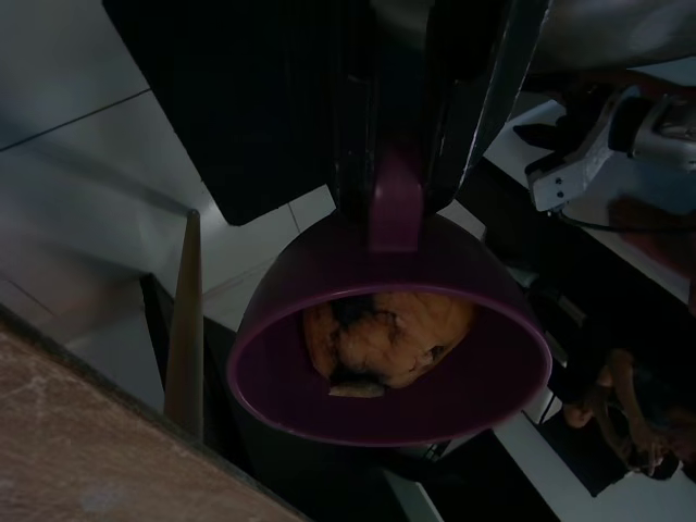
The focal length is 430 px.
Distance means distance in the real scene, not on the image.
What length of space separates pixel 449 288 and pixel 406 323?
5.8 centimetres

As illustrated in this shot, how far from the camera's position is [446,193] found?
83 mm

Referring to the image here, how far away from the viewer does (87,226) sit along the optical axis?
878 millimetres

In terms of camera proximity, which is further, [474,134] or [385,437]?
[385,437]

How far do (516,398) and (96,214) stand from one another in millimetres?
937

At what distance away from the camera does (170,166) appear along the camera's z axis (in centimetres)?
87.0

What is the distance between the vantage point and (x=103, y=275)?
38.12 inches

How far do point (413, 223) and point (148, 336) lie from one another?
921 millimetres

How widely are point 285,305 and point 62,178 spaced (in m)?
0.901

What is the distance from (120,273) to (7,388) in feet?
3.125

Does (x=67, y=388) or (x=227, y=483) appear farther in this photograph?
(x=227, y=483)

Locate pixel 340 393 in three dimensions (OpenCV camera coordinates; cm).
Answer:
(-0.3, 4.4, 15.6)

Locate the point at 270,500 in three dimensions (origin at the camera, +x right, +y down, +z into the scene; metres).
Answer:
(-0.061, 0.177, 0.328)

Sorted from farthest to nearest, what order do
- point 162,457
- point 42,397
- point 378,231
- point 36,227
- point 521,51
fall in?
point 36,227 → point 162,457 → point 42,397 → point 378,231 → point 521,51

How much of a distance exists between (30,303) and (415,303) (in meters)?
1.061

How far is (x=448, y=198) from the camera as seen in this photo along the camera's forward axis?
84 millimetres

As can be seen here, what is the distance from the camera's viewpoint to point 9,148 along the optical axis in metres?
0.742

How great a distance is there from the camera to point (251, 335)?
4.28 inches

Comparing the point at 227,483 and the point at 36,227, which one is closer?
the point at 227,483

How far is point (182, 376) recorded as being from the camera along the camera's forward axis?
0.573 metres

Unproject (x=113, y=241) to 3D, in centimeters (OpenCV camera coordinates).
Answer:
(-51.2, -6.2, 92.5)

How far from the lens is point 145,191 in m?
0.883

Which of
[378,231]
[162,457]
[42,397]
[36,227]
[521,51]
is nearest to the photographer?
[521,51]
